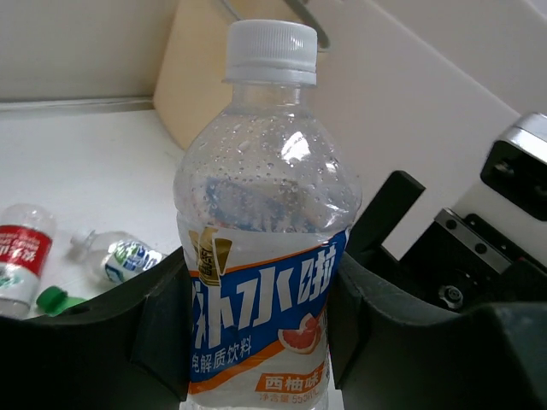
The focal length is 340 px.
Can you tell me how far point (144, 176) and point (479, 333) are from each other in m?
0.637

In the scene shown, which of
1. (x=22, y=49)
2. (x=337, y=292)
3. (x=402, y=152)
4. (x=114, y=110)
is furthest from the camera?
(x=402, y=152)

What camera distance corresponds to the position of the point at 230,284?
9.7 cm

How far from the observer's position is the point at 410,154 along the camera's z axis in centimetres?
73.5

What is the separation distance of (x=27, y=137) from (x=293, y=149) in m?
0.597

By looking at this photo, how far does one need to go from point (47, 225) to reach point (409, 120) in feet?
2.264

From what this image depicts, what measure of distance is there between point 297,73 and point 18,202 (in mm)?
523

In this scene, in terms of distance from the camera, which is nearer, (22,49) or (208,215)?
(208,215)

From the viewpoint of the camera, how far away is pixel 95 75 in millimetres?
625

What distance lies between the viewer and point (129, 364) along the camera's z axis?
0.072m

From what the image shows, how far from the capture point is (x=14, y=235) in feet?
1.317

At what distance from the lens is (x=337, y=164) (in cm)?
10.7

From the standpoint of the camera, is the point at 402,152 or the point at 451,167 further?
the point at 402,152

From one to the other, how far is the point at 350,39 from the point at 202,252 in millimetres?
780

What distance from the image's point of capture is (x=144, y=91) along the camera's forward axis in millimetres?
732

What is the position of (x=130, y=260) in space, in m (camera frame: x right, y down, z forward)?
(-0.196, 0.069, 0.449)

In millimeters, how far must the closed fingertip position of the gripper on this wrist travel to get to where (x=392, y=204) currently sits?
96

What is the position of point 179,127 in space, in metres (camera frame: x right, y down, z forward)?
(-0.196, -0.167, 0.677)

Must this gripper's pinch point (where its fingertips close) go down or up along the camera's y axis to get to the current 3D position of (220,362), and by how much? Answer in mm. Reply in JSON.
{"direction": "down", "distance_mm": 32}

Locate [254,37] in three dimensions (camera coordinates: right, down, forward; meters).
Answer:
(-0.007, -0.053, 0.102)

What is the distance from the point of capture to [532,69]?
1.992 feet

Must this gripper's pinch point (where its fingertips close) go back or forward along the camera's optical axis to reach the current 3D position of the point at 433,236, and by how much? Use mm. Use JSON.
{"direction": "forward", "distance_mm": 59}

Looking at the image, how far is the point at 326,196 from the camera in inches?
3.95

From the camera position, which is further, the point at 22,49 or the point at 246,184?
the point at 22,49

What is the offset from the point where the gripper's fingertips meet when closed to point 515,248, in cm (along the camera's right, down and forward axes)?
(14.1, 0.6, 3.6)

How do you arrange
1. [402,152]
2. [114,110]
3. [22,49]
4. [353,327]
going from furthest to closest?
[402,152] > [114,110] > [22,49] > [353,327]

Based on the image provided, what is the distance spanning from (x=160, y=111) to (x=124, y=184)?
0.203 m
